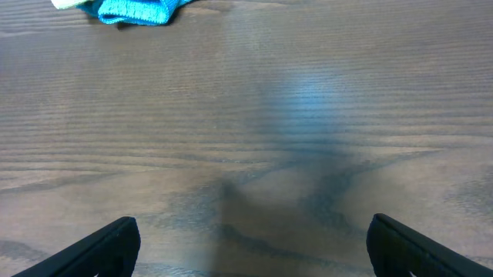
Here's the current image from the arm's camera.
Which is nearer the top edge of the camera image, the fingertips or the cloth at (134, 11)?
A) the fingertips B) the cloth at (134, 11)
B
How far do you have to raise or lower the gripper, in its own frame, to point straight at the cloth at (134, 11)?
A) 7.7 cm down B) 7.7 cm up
B
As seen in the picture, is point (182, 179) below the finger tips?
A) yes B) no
B
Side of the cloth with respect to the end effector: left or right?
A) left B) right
A
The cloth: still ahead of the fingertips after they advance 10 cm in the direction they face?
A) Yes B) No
A
